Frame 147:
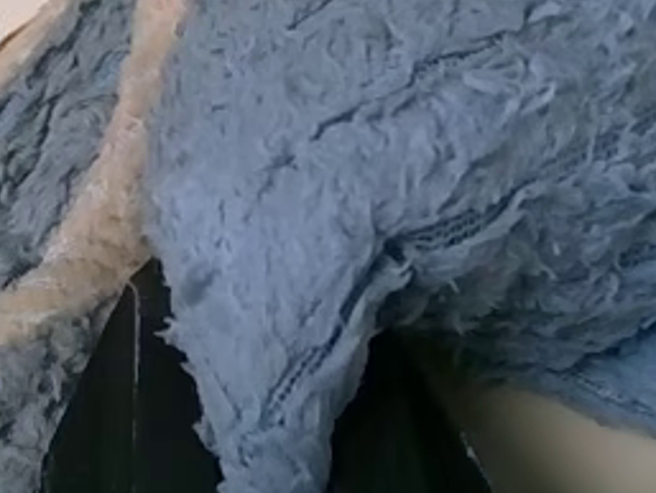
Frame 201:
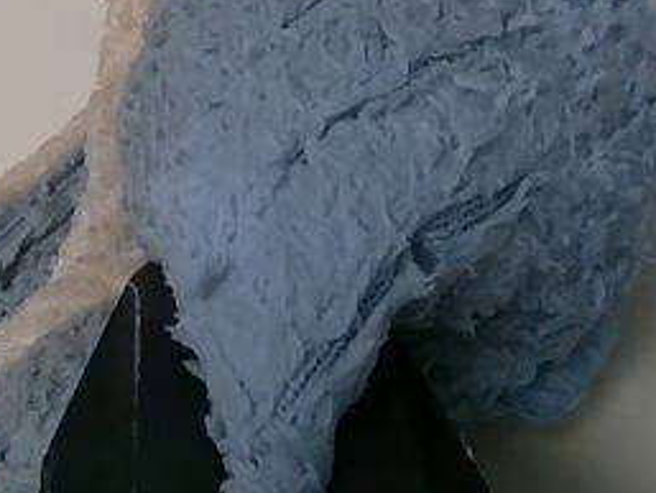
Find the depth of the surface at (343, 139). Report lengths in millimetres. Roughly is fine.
Relative to the camera, the surface at (343, 139) sits at a depth of 92 millimeters.
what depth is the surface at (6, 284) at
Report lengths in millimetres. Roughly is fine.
The depth at the surface at (6, 284) is 114 millimeters.
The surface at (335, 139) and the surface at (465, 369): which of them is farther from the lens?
In this photo, of the surface at (335, 139) and the surface at (465, 369), the more distant one is the surface at (465, 369).
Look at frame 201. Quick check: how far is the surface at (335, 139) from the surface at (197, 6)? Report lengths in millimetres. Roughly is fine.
A straight line from the surface at (335, 139) to the surface at (197, 6) would be 21 millimeters long.
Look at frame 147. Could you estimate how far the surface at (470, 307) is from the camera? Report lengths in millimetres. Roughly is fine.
The distance from the camera to the surface at (470, 307) is 105 millimeters.
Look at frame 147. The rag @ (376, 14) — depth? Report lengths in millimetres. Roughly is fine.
Looking through the camera, the rag @ (376, 14) is about 95 millimeters away.
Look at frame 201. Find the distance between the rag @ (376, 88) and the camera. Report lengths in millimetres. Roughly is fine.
Relative to the camera, the rag @ (376, 88) sits at a depth of 93 millimeters.
